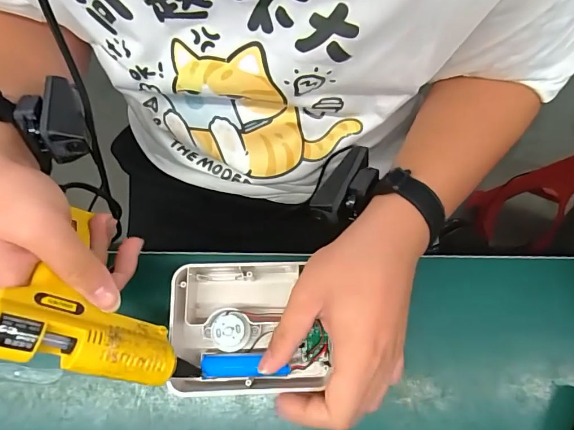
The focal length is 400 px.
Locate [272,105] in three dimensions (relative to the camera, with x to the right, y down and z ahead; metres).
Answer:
(-0.014, -0.105, 0.389)

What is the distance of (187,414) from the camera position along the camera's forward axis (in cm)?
33.0

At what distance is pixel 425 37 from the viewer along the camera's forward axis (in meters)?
0.290

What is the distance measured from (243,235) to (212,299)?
16.1 centimetres

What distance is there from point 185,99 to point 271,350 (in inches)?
10.10

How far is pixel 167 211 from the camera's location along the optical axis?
520 mm

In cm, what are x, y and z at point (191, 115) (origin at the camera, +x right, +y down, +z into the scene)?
(-9.5, -9.9, 40.9)

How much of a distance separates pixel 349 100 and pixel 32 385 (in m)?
0.368

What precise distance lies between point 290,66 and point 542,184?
0.739 metres

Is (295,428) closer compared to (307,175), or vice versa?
(295,428)

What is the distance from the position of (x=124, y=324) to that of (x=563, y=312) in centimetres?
36.6

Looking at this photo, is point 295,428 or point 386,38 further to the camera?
point 295,428

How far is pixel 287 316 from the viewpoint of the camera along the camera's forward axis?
0.292 meters

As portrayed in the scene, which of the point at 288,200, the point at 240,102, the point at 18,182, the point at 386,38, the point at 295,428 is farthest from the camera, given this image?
the point at 288,200

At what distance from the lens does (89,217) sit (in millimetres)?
316

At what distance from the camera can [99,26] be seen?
31.7cm

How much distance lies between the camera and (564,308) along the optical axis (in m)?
0.348

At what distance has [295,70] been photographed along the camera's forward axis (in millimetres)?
312

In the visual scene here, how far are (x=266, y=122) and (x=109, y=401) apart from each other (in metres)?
0.282

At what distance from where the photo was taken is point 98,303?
0.269 metres

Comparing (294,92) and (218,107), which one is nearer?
(294,92)

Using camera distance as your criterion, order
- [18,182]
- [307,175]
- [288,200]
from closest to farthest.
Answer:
1. [18,182]
2. [307,175]
3. [288,200]

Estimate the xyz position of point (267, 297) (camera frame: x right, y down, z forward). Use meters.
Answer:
(-0.016, 0.070, 0.342)
